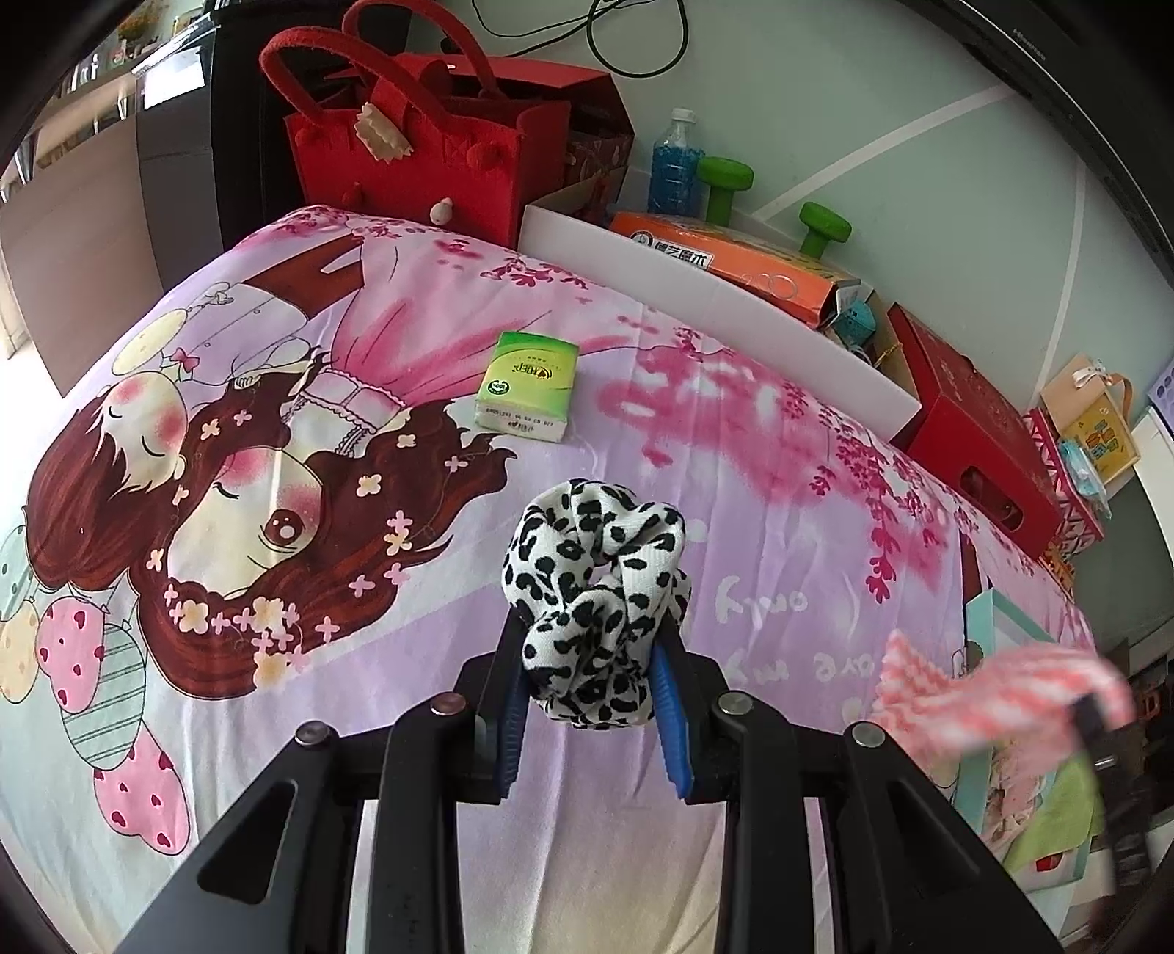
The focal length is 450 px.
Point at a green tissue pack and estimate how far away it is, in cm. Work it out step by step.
Location: (529, 386)
Endpoints: (484, 376), (571, 394)
Span in the image = √((571 − 484)² + (394 − 376)²) = 89 px
Physical span ≈ 4.7 cm
Depth = focal length × physical span / span in the image = 450 × 4.7 / 89 = 23.8 cm
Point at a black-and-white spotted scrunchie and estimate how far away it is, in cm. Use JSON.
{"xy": [599, 580], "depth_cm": 10.4}
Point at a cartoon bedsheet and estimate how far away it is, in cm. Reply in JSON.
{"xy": [367, 456], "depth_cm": 20.3}
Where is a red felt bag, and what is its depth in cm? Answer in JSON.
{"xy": [426, 147], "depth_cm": 29.0}
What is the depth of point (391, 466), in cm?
20.4
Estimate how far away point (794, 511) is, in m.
0.257
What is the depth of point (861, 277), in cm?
51.2
